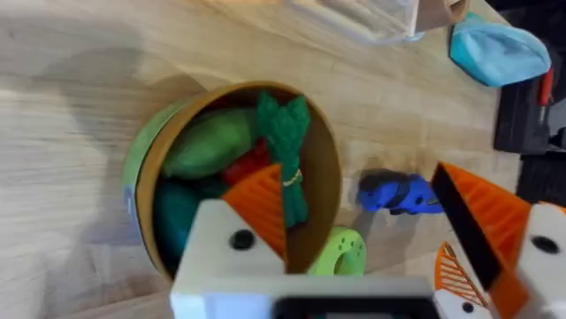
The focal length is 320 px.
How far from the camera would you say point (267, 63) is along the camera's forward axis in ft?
0.982

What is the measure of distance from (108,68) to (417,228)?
0.489 metres

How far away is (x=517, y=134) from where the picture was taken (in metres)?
0.653

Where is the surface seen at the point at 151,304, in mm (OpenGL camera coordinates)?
(-104, -114, -259)

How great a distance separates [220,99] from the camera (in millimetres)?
190

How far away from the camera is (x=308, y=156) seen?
9.88 inches

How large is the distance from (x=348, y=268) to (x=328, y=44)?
26.2 cm

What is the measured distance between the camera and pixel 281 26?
304 millimetres

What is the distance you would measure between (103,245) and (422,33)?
0.439 m

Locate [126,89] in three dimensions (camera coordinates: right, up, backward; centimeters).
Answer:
(-10.9, 5.2, -22.7)

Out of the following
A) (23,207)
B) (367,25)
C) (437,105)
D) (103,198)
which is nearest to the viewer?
(23,207)

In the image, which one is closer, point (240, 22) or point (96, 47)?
point (96, 47)

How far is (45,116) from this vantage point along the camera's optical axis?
7.89 inches

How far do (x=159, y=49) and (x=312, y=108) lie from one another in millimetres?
124

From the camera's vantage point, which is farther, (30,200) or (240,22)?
(240,22)

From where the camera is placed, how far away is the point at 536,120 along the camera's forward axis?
2.152 feet

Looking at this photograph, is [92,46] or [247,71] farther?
[247,71]

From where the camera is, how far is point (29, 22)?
0.189m

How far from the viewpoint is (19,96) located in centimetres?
19.1

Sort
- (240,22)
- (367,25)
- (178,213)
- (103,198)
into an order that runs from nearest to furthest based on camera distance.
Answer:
(178,213)
(103,198)
(240,22)
(367,25)

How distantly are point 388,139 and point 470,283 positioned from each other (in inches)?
7.69

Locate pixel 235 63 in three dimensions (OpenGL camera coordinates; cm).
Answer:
(-3.9, 8.6, -27.8)

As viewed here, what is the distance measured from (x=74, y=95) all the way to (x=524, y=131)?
29.91 inches
